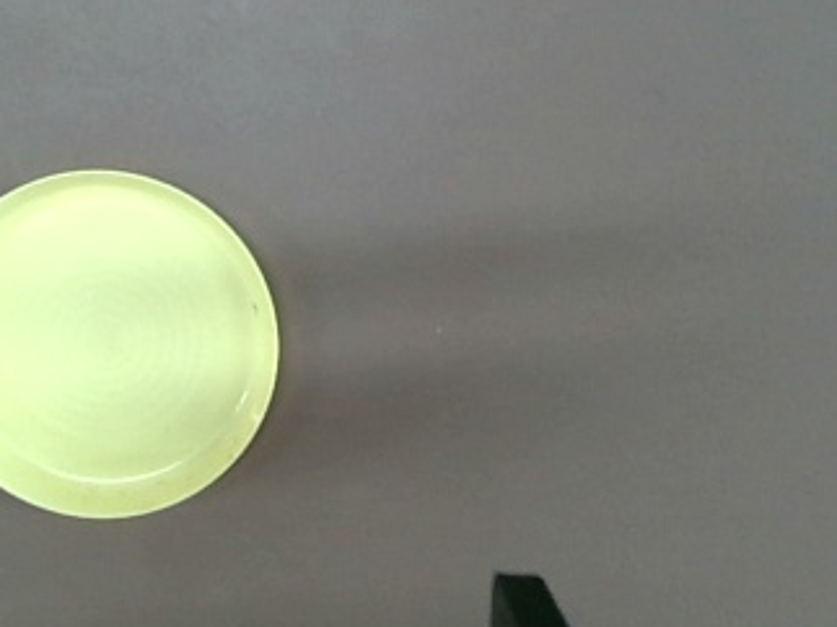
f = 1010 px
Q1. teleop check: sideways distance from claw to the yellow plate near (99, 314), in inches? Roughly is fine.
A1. Left 3 in

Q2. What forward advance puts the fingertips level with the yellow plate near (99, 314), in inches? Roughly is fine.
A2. About 15 in

